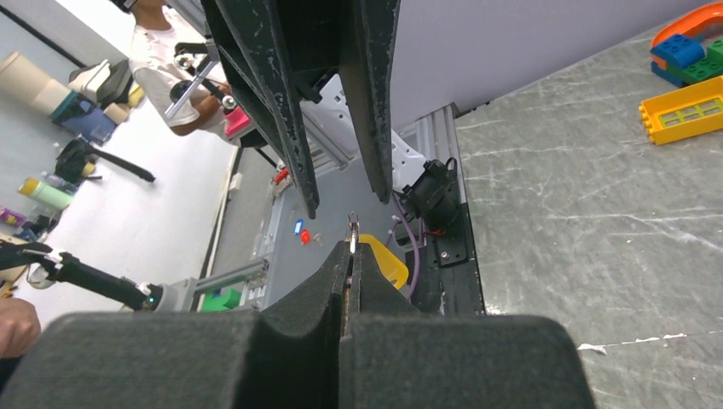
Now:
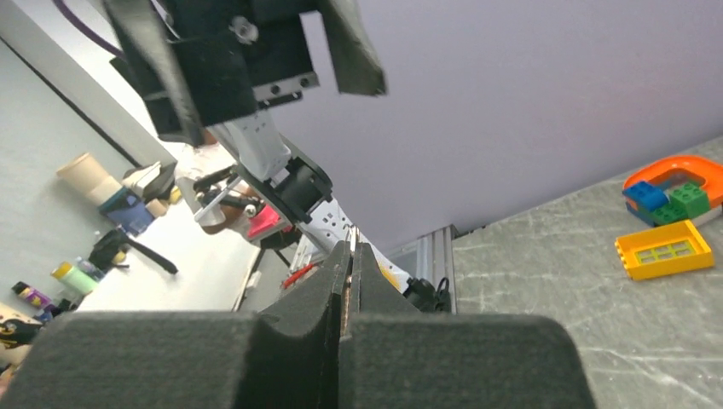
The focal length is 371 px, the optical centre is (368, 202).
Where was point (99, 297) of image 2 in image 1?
[77, 211]
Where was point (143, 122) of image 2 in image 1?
[75, 11]
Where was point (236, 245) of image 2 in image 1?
[211, 148]
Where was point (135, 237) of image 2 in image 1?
[101, 146]
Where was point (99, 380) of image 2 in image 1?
on the gripper
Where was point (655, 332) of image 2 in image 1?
[676, 194]
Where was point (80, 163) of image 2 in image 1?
[11, 65]
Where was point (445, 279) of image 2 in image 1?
[452, 159]
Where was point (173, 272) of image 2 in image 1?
[150, 180]
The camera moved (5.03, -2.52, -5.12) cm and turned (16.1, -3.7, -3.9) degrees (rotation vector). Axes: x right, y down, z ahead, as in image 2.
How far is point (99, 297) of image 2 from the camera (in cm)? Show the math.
Same point in image 1: (77, 211)
Lens distortion: small
With the camera's turn undone = (77, 211) rotated by (-16.1, 3.7, 3.9) degrees = (100, 296)
Disparity in x = 100 - 99 = 1 px, too small to triangulate
Depth by eye ≈ 220.0 cm
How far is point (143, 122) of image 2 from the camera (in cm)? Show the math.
Same point in image 1: (75, 11)
Lens distortion: small
With the camera's turn undone = (75, 11) rotated by (-16.1, 3.7, 3.9) degrees = (146, 119)
Disparity in x = 146 - 143 = 3 px, too small to triangulate
Depth by eye ≈ 294.2 cm
